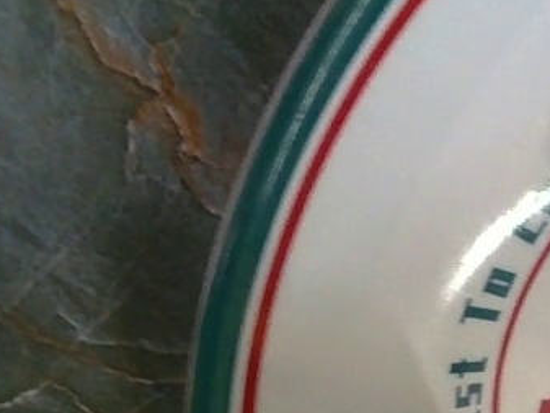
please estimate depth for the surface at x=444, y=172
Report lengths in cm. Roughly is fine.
The camera is 8 centimeters from the surface at x=444, y=172.
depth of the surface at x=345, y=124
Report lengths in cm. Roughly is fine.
It's about 7 centimeters away.
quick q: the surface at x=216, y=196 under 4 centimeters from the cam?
Nope.
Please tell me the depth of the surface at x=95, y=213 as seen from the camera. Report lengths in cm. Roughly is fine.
Roughly 8 centimeters.
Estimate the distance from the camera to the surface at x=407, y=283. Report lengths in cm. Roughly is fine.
I'd estimate 8 centimeters.
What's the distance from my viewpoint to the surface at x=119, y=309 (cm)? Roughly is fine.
It's roughly 8 centimeters from the lens.
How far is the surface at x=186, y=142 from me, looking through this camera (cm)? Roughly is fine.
About 8 centimeters.
